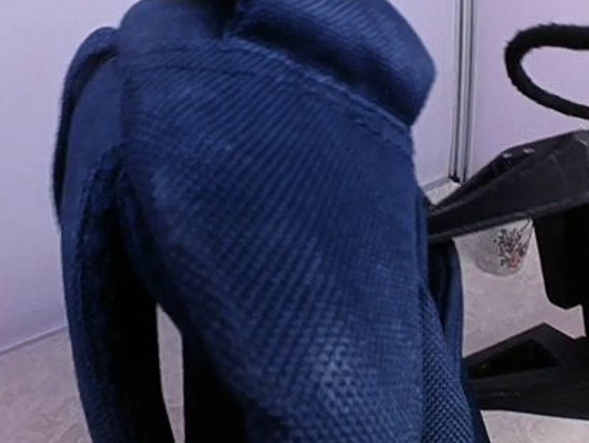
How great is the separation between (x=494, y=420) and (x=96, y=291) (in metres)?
0.517

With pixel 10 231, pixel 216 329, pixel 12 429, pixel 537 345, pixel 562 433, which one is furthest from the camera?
pixel 10 231

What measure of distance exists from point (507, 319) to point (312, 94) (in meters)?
0.623

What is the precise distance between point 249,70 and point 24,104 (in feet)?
1.948

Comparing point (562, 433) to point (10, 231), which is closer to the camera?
point (562, 433)

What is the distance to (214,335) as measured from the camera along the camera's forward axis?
0.182ft

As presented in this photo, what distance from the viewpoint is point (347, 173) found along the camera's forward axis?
6.8cm

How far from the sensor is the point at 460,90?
3.015 feet

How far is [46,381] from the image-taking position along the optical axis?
1.911 ft

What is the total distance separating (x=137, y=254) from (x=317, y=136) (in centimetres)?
2.9

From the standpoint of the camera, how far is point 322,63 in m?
0.073

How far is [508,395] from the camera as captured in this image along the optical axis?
5.84 inches

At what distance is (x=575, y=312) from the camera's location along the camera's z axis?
1.966 ft

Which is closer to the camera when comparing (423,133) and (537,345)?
(537,345)

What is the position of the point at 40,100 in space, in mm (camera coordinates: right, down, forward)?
(-316, -146, 557)

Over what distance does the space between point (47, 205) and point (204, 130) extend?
635mm

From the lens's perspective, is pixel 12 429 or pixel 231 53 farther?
pixel 12 429

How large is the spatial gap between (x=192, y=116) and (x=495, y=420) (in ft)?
1.714

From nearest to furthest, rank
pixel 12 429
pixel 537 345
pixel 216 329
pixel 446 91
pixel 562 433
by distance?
pixel 216 329 → pixel 537 345 → pixel 562 433 → pixel 12 429 → pixel 446 91

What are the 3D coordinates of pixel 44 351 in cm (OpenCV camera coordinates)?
(-35.1, 18.1, 63.1)

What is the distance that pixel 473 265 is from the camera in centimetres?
72.2

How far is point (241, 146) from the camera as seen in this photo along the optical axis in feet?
0.206

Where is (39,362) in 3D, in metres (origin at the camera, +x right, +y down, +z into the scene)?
(-0.351, 0.192, 0.612)
